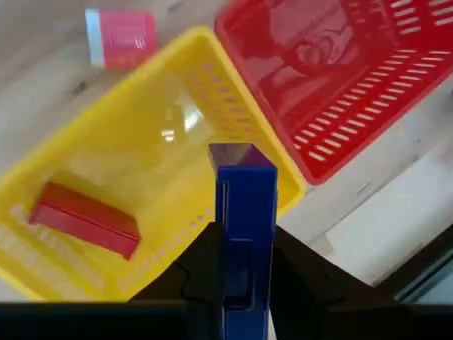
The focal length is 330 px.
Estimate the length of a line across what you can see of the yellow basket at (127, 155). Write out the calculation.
True size ≈ 15.2 cm
Edges: (2, 277), (257, 107)
Size in the image = √((257 − 2)² + (277 − 107)²) = 306 px
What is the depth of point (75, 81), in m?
0.193
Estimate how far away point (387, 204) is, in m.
0.301
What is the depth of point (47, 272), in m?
0.181
